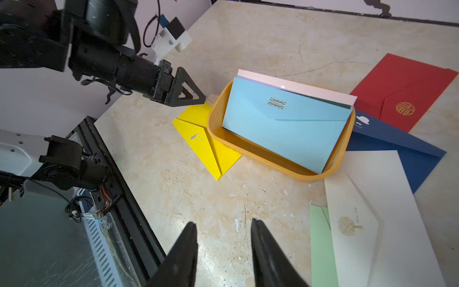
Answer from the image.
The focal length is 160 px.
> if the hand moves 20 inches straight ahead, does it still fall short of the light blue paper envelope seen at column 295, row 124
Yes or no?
No.
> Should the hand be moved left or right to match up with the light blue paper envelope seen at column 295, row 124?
Right.
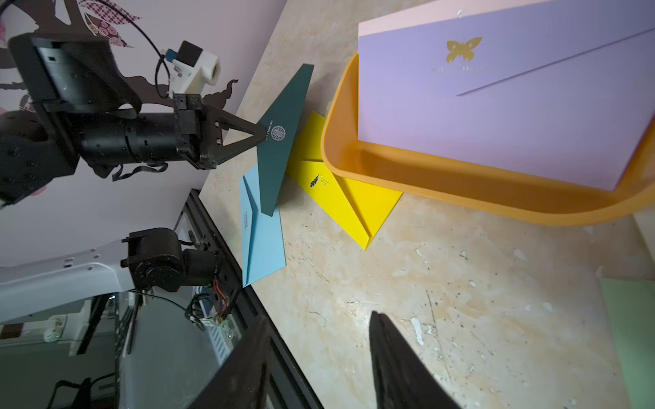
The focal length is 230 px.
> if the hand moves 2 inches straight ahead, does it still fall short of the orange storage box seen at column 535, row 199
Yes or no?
Yes.
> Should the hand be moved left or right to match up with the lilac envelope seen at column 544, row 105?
Right.
